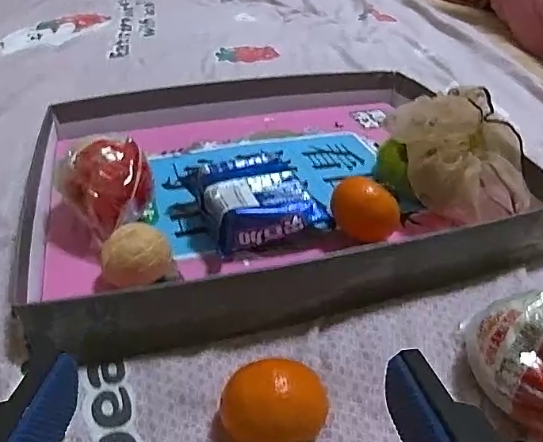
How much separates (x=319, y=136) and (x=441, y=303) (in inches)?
7.02

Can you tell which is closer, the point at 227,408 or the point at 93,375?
the point at 227,408

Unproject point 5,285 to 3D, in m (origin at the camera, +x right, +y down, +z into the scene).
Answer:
(-0.138, 0.034, 0.227)

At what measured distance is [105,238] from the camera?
0.24 metres

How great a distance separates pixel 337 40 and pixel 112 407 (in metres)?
0.54

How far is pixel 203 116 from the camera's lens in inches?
15.03

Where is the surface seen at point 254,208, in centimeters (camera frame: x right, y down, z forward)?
(-0.8, -0.6, 24.2)

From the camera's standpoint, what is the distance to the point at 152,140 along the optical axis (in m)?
0.35

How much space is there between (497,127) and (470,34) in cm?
43.0

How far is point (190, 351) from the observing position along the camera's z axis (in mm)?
202

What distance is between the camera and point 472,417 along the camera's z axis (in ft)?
0.28

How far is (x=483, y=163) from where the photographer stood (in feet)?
0.85

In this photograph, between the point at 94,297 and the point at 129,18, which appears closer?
the point at 94,297

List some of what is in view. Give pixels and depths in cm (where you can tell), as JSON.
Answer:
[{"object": "loose tangerine", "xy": [273, 404], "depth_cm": 16.2}, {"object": "blue biscuit packet", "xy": [261, 208], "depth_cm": 24.3}, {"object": "walnut", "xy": [134, 253], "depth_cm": 20.9}, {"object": "beige drawstring mesh pouch", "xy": [463, 156]}, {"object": "shallow grey cardboard box", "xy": [291, 296], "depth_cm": 20.9}]

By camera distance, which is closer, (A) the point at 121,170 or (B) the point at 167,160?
(A) the point at 121,170

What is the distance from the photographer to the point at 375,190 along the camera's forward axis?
0.25m

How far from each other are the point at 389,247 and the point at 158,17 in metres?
0.54

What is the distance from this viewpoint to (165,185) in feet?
1.00
